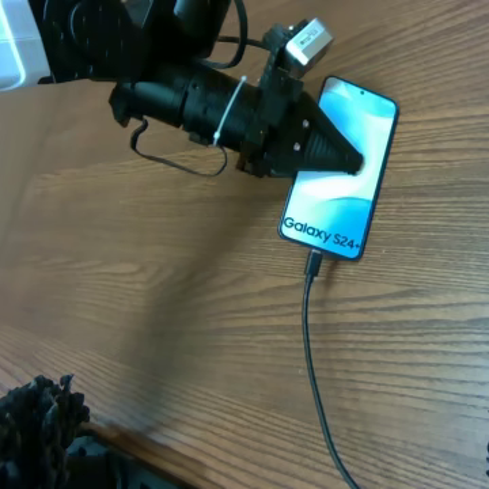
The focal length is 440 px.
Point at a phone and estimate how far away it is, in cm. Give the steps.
Pixel: (328, 212)
Edge pixels: (317, 249), (367, 89)
Size in pixels = sqrt((367 - 317)^2 + (249 - 89)^2) = 168 px
Physical size ≈ 15.4 cm
Depth = focal length * physical size / size in pixels = 440 * 15.4 / 168 = 40.3 cm
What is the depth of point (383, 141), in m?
0.396
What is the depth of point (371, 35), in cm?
46.8
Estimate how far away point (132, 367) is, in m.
0.510
